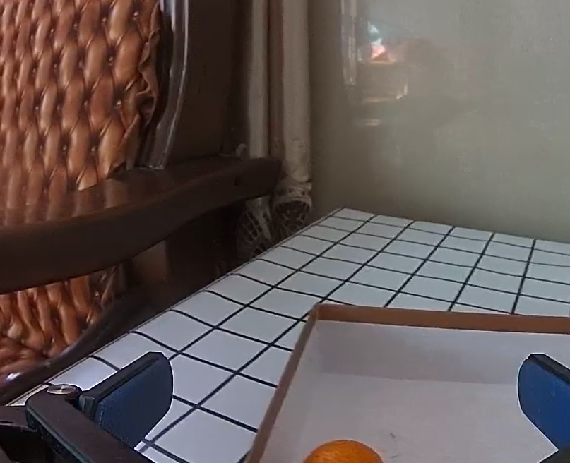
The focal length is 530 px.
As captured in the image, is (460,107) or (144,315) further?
(460,107)

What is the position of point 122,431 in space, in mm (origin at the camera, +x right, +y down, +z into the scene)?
(-36, 43, 106)

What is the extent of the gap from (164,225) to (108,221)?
6.9 centimetres

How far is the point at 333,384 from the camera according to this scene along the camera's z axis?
0.975 ft

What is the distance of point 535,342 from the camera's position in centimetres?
27.4

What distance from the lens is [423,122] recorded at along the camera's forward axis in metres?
0.617

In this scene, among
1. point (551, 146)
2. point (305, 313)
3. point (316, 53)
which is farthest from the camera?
point (316, 53)

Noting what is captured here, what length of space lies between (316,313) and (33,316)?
19.91 inches

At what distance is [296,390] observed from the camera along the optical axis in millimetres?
254

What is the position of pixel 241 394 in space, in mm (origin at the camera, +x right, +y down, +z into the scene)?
(-27, 95, 299)

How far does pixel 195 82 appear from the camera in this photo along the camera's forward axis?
0.567 meters

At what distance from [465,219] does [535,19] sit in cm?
25.6

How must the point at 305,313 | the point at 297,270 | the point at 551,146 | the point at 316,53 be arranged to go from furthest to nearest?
the point at 316,53
the point at 551,146
the point at 297,270
the point at 305,313

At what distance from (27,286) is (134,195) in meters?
0.139

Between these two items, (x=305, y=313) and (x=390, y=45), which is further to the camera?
(x=390, y=45)

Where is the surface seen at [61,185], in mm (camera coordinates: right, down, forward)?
(-273, -55, 600)

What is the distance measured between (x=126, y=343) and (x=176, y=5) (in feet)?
1.231

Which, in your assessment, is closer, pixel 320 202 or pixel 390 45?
pixel 390 45

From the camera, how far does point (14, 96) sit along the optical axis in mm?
677

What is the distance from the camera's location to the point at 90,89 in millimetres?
585

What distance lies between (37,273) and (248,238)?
0.352 meters

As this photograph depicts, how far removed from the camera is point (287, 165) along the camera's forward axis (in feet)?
2.215

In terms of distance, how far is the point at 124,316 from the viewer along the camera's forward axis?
0.538m
